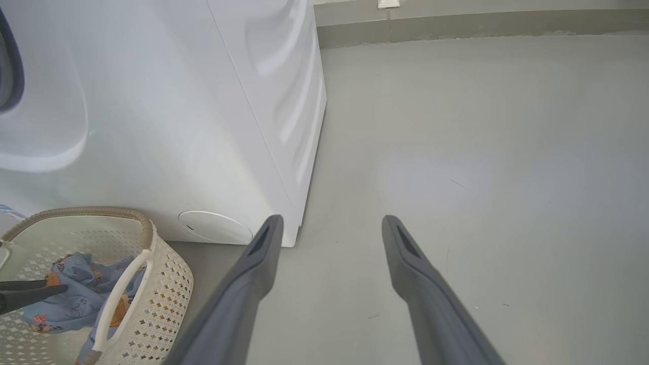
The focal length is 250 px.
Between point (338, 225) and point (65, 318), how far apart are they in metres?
0.400

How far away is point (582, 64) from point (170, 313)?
1023 mm

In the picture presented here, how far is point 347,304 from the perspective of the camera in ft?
1.100

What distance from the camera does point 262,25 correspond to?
26.0cm

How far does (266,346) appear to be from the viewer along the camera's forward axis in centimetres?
31.9

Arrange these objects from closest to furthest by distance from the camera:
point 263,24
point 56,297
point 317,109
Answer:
point 263,24, point 56,297, point 317,109

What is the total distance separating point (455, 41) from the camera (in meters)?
0.767

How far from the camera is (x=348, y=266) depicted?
1.210 feet

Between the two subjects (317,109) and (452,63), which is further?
(452,63)

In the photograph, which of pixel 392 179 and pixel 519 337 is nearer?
pixel 519 337

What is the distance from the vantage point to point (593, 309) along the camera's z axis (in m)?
0.283

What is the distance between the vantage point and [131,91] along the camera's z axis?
0.592 feet

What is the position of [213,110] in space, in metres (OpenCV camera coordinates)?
(-0.084, -0.055, 0.189)

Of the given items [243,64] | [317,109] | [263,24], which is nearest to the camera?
[243,64]

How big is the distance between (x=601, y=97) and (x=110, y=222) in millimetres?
965

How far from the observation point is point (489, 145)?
476mm

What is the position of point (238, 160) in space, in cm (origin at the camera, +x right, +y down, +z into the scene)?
(-7.9, -2.0, 23.0)

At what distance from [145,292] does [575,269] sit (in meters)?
0.541

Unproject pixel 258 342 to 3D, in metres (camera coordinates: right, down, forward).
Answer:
(-0.086, 0.210, 0.323)

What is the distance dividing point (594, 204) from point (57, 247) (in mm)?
853

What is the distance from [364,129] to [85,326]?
58.2 centimetres

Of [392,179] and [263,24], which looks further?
[392,179]

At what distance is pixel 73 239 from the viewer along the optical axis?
390 millimetres
